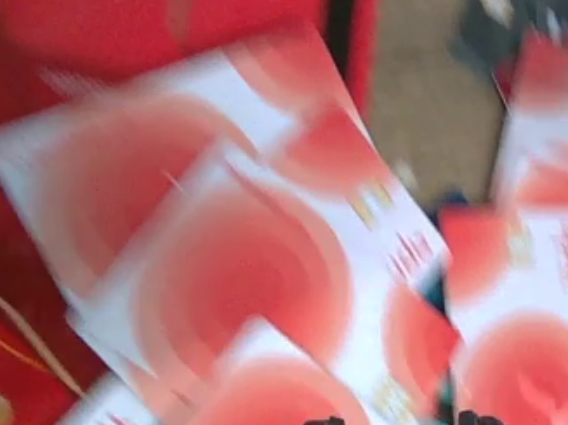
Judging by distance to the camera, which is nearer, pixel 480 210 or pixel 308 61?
pixel 308 61

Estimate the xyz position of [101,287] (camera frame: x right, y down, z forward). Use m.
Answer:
(-0.039, 0.016, 0.155)

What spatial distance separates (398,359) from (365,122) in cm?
6.8

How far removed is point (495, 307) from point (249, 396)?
0.258 feet

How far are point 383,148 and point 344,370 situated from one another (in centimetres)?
6.5

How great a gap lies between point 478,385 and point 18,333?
119 millimetres

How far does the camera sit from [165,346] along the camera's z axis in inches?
6.22

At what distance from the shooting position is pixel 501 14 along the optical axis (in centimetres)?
21.4

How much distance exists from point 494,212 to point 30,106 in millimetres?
128

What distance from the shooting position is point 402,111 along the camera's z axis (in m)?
0.200

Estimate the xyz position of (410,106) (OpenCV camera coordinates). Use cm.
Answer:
(3.8, -3.2, 20.1)

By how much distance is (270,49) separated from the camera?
0.180 m

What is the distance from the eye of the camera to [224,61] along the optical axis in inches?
6.87

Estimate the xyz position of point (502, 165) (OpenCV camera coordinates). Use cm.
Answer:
(6.8, -1.5, 20.6)

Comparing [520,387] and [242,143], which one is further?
[520,387]

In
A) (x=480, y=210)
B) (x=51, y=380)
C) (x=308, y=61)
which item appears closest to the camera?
(x=51, y=380)

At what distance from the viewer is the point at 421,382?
0.595 feet

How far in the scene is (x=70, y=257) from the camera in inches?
6.08

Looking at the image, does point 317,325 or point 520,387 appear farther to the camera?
point 520,387

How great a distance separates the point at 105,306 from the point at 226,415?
3.7cm

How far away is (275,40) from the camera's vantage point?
18.4 cm

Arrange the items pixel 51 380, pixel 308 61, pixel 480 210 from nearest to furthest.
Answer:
1. pixel 51 380
2. pixel 308 61
3. pixel 480 210

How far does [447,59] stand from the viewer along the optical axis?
8.14 inches
